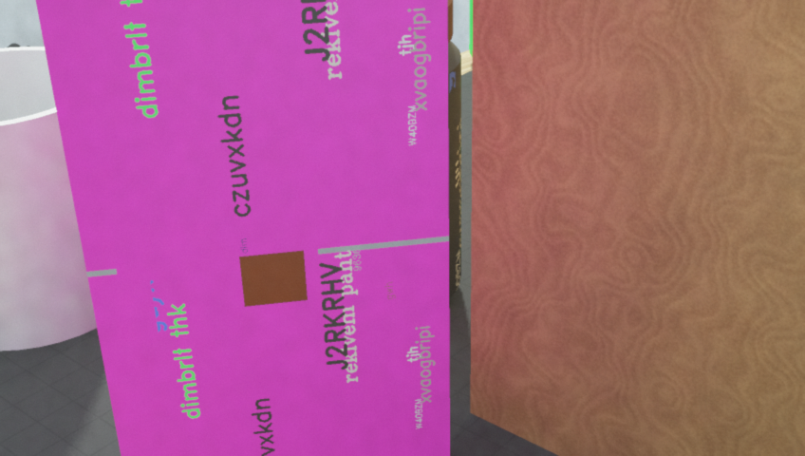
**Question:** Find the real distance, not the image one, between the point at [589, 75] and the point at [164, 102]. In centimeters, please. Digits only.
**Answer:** 10.1

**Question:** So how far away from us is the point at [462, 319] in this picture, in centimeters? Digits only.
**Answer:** 35.5

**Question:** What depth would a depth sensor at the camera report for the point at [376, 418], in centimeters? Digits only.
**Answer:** 22.0

